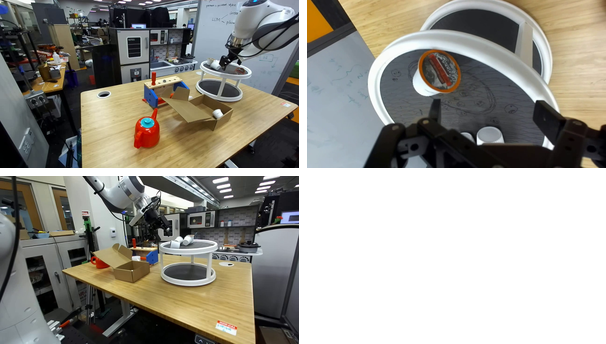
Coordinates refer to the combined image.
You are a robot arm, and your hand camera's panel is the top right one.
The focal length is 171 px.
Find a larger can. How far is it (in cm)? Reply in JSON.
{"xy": [490, 134], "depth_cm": 24.4}
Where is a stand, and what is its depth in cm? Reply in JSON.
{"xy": [470, 44], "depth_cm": 18.1}
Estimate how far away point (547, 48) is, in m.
0.32
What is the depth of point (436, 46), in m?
0.19
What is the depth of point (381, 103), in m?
0.32
